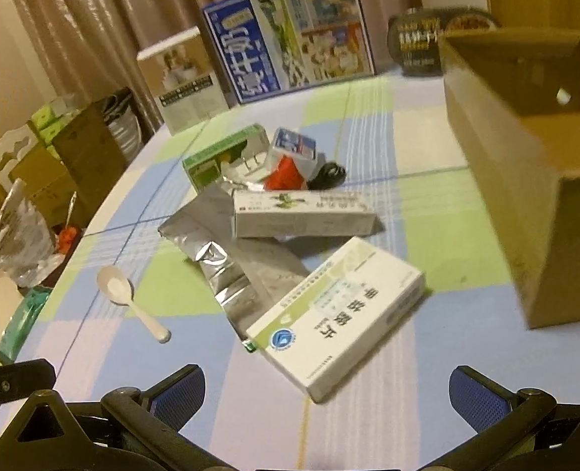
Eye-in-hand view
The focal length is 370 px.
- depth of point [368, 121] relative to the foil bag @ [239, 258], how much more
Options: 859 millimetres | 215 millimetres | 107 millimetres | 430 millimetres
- 215 millimetres
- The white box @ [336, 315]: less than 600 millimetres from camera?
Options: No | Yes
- Yes
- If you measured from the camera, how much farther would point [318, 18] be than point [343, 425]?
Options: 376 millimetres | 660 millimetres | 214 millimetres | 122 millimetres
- 376 millimetres
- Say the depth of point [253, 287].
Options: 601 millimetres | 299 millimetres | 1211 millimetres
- 299 millimetres
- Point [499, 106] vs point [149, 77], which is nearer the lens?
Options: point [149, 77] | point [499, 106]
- point [499, 106]
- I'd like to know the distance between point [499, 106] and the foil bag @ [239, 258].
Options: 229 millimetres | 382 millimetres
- 229 millimetres
